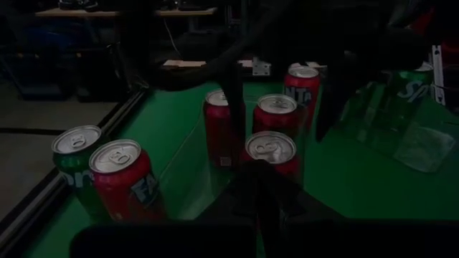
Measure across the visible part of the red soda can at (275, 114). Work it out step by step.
True size ≈ 6.5 cm
Edges: (253, 111), (300, 118)
Size in pixels = √((300 − 253)² + (118 − 111)²) = 48 px
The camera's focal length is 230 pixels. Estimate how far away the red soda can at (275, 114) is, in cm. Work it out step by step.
Depth = focal length × true size / size in pixels = 230 × 6.5 / 48 = 31.1 cm
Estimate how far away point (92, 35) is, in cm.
277.8
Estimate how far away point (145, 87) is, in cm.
65.0
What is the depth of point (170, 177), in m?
0.396
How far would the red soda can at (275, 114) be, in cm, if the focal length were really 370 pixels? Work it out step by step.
Depth = focal length × true size / size in pixels = 370 × 6.5 / 48 = 50.1 cm
